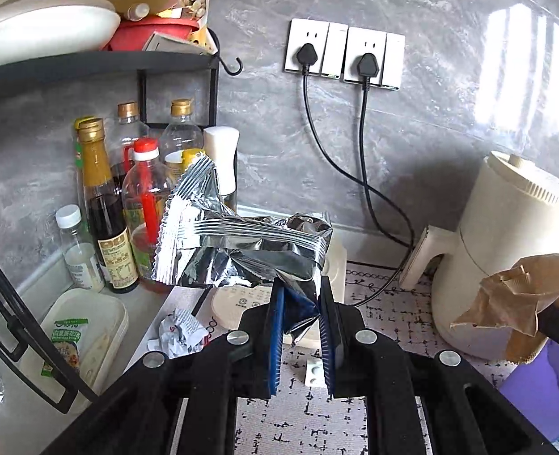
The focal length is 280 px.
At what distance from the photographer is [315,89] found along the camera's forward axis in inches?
15.21

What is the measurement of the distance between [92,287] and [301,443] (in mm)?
355

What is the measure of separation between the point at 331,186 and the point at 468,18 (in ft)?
1.259

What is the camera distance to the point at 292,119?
0.419 m

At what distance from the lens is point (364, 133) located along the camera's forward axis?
402 millimetres

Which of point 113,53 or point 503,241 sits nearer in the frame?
point 113,53

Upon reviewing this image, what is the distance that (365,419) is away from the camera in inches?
9.43

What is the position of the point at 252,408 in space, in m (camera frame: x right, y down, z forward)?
(-0.032, 0.196, 0.252)

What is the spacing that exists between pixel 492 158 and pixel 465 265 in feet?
0.481

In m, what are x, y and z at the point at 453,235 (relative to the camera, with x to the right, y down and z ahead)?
(0.246, 0.014, 0.335)

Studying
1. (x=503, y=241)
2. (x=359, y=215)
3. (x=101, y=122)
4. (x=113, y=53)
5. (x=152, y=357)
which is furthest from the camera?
(x=359, y=215)

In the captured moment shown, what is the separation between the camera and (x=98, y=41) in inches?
6.14

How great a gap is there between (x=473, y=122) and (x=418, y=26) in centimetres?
17.7

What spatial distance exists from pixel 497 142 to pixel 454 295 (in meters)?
0.274

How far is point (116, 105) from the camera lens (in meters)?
0.391

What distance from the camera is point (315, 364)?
282 millimetres

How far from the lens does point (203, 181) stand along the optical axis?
0.126 metres

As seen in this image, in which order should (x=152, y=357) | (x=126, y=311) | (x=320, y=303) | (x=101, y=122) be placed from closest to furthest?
(x=152, y=357)
(x=320, y=303)
(x=101, y=122)
(x=126, y=311)

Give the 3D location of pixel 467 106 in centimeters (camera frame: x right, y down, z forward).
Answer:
(29.8, -19.1, 33.2)

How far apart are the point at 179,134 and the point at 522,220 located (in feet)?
1.586

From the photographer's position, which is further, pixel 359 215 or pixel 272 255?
pixel 359 215

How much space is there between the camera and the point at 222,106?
434mm

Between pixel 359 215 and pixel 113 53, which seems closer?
pixel 113 53
